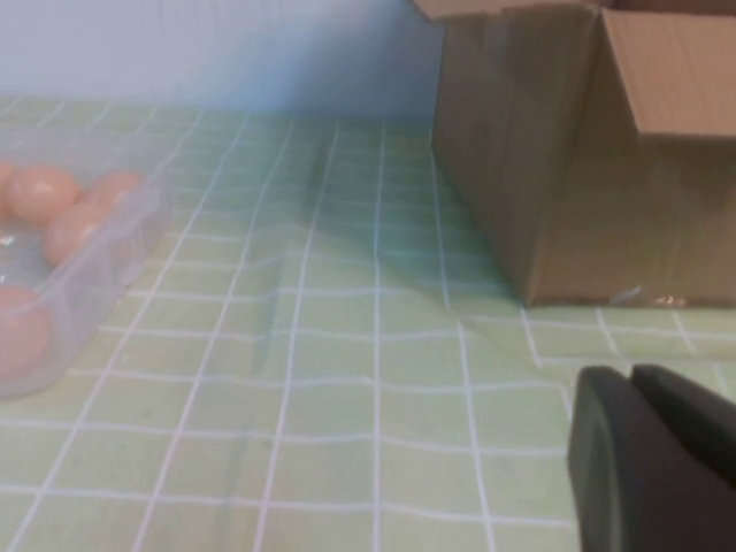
Is distance camera to the spot at pixel (101, 76) smaller than 940mm? Format: JSON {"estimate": true}
Judging by depth only, is the spot at pixel (146, 327) nearer to the viewer than the spot at pixel (634, 424)? Format: JSON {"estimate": false}
Report the depth value at the egg box @ (109, 246). Measure in millimeters. Format: JSON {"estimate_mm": 378}
How far do you reckon the spot at pixel (634, 424) is from the egg box @ (109, 246)? Measure in millimeters. Format: JSON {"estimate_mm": 335}
How far does the camera sit from the spot at pixel (645, 94)? Measure in millimeters. Format: JSON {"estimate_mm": 323}
Which one is farther, camera-wise: the spot at pixel (298, 66) or the spot at pixel (573, 177)? Format: JSON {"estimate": "spot at pixel (298, 66)"}
